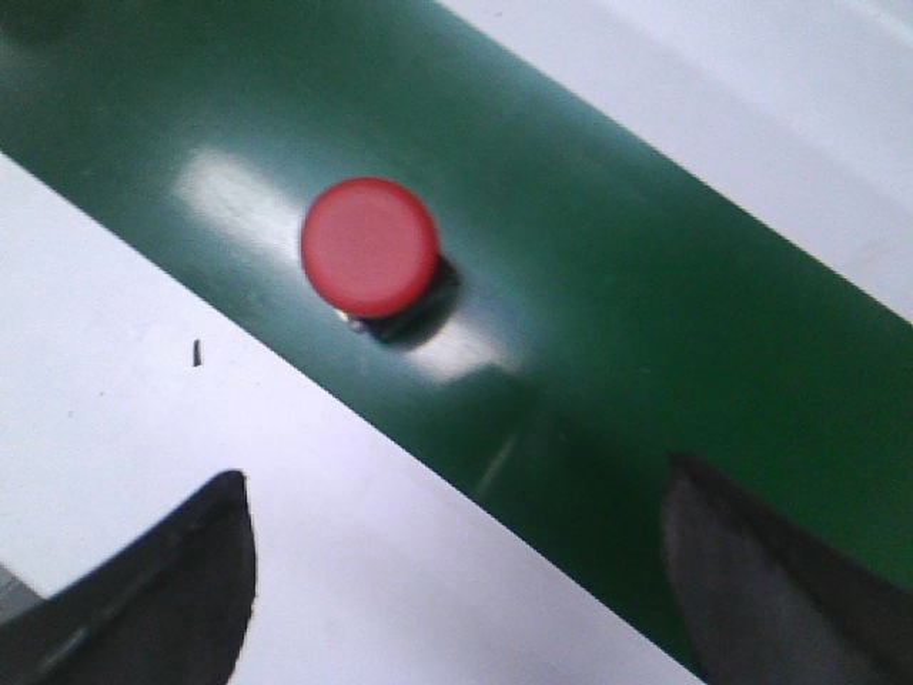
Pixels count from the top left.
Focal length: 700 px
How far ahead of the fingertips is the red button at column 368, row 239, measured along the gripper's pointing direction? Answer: 85 millimetres.
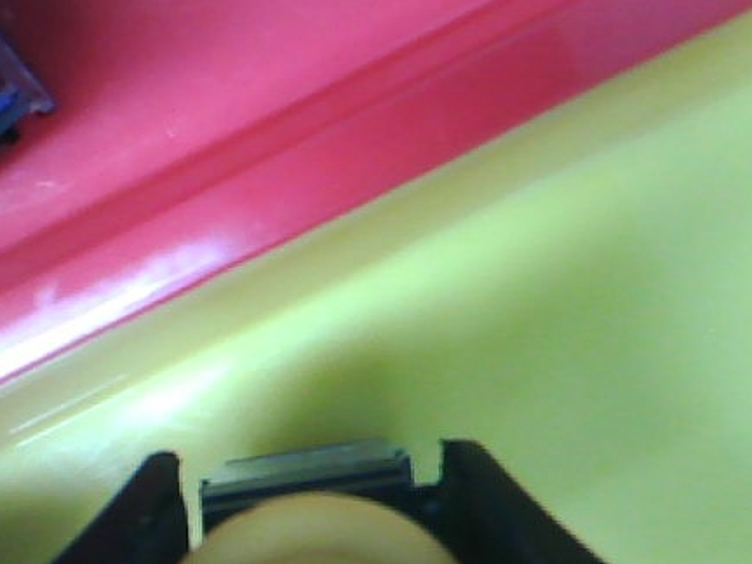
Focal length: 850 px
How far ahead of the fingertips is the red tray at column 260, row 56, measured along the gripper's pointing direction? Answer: 77 millimetres.
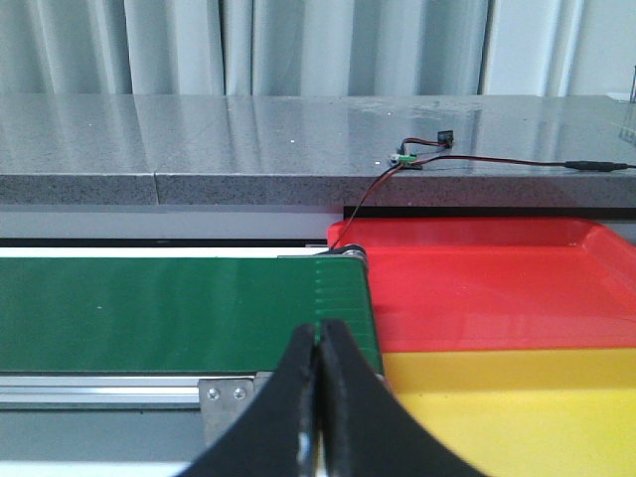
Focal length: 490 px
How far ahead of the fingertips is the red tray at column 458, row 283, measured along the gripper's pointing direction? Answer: 364 millimetres.
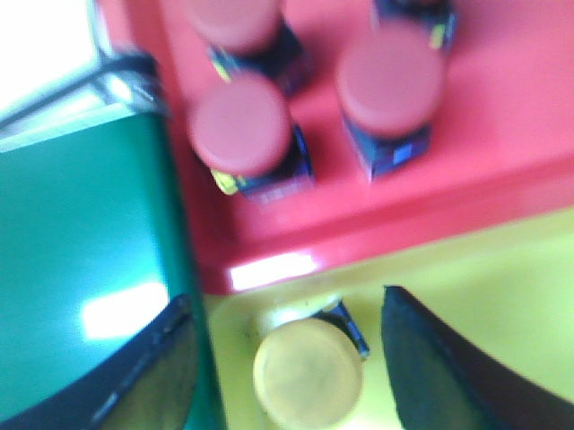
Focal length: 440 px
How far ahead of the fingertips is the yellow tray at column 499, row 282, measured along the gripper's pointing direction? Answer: 98 millimetres.
